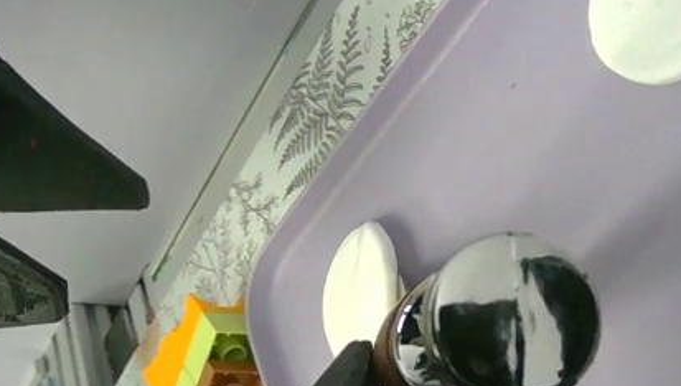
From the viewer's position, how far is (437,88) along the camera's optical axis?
292 mm

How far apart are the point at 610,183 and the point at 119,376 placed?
43.8cm

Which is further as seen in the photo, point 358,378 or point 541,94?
point 541,94

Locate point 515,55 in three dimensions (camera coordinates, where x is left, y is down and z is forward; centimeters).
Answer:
(-6.4, -5.0, 26.1)

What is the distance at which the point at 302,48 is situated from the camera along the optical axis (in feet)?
1.29

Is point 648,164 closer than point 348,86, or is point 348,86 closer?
point 648,164

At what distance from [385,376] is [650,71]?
14.5 cm

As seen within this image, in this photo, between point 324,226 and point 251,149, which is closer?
point 324,226

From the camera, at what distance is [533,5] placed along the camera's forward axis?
257mm

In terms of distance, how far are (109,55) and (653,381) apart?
1.254ft

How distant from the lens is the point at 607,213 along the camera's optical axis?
0.22 meters

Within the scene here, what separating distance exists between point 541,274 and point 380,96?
232 mm

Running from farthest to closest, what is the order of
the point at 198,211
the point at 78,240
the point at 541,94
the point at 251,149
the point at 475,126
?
the point at 78,240, the point at 198,211, the point at 251,149, the point at 475,126, the point at 541,94

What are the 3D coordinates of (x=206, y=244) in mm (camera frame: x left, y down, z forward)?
(78, 32, 440)

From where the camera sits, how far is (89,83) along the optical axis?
0.48 metres

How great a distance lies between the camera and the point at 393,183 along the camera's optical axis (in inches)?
11.96

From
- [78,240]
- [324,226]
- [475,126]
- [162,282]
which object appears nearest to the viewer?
[475,126]

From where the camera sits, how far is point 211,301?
1.382 ft

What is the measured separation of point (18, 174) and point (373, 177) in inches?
5.69

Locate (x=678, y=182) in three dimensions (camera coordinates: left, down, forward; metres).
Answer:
(-0.099, -0.004, 0.198)

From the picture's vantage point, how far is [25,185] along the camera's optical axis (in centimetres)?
31.6

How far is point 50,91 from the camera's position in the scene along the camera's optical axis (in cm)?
47.2

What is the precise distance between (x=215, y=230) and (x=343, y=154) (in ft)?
0.46
